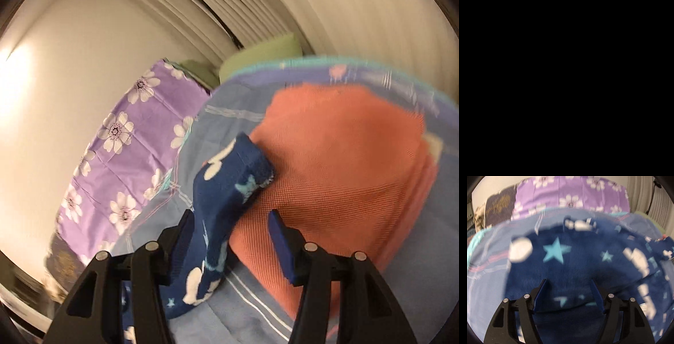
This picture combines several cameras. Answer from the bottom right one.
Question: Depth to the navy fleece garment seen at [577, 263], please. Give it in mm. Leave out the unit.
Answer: 131

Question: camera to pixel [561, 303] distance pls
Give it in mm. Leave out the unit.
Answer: 95

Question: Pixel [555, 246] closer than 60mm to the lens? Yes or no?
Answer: No.

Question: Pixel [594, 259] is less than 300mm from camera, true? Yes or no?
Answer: Yes.

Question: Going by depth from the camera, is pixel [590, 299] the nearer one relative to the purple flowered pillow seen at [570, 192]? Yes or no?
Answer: Yes.

